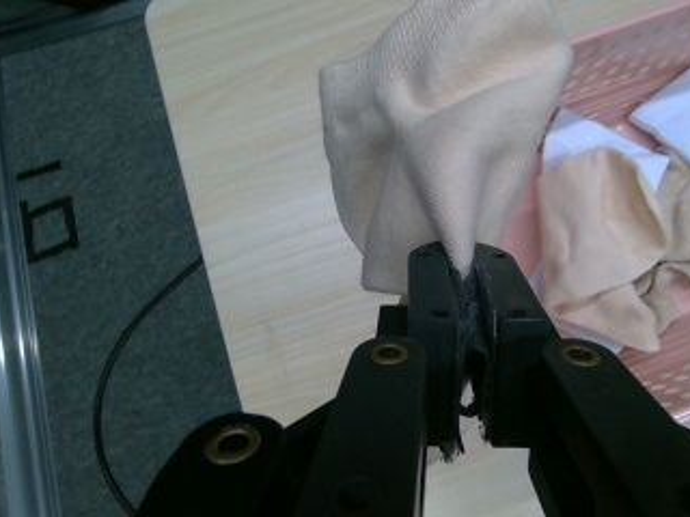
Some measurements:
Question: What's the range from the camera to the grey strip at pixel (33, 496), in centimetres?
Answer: Approximately 87.3 cm.

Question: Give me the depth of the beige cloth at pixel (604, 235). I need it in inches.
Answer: I'd say 10.9 in.

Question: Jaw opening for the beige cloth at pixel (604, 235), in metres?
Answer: It's about 0.070 m across.

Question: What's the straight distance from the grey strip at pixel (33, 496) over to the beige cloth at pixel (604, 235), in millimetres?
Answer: I'd say 1121 mm.

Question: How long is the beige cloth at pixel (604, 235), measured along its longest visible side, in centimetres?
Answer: Somewhere around 11.3 cm.

